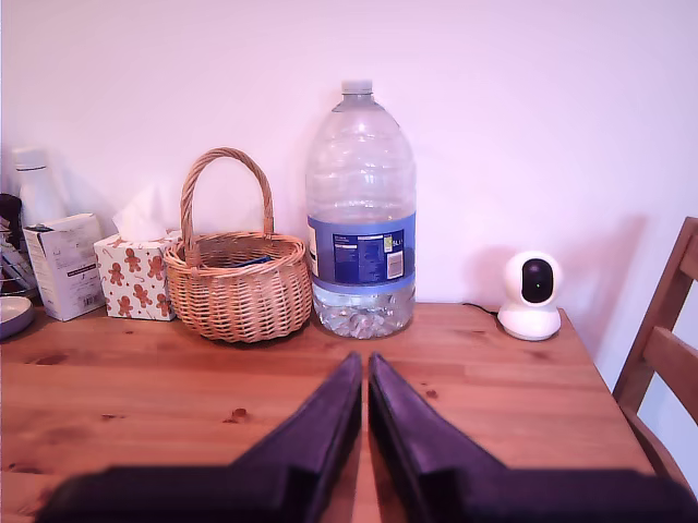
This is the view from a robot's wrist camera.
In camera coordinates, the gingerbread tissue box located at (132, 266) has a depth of 75.4 cm.
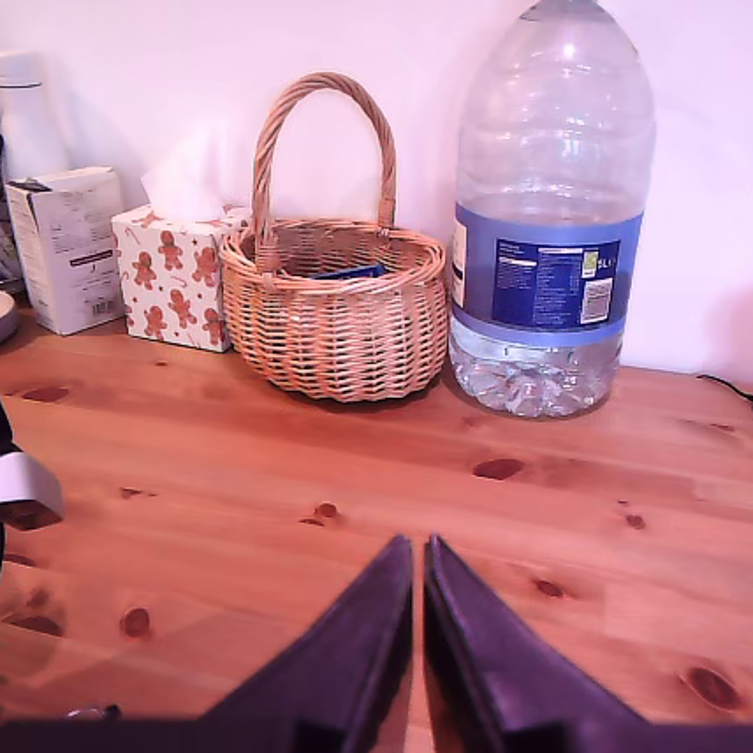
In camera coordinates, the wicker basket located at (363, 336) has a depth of 65.5 cm.
